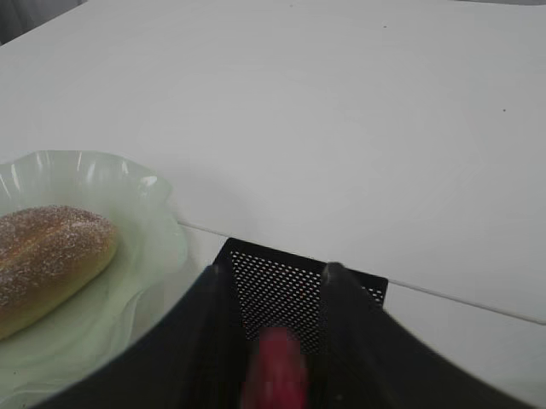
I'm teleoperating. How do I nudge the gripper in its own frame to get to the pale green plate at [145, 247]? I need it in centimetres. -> Left: 9.0 centimetres, down: 9.6 centimetres, forward: 16.9 centimetres.
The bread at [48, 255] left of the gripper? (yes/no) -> Yes.
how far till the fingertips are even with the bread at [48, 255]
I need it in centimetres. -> 12.8 centimetres.
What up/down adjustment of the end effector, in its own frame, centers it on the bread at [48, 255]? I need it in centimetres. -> Down: 7.5 centimetres.
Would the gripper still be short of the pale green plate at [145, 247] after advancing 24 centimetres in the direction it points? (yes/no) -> No.
